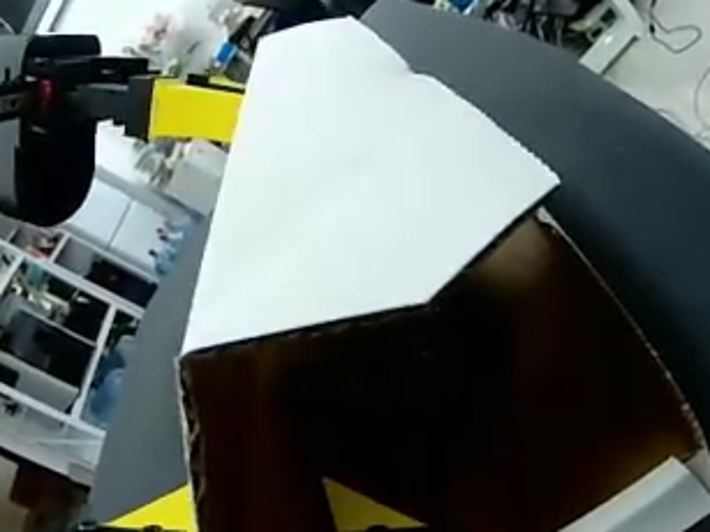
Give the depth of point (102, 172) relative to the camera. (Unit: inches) 169 inches
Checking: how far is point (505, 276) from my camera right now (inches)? 7 inches
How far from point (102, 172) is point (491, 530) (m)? 4.97 meters
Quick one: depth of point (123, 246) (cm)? 387 centimeters
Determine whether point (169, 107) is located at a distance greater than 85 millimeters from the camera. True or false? True
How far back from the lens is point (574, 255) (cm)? 16 centimeters
